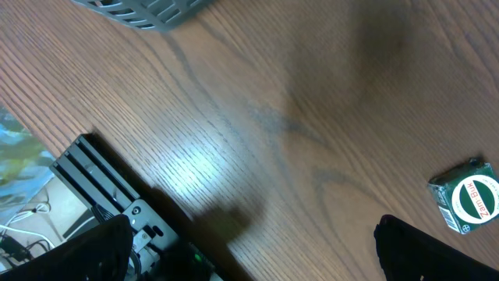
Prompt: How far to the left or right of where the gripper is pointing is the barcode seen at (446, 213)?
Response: right by 23.1cm

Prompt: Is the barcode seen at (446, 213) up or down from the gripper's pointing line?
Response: down

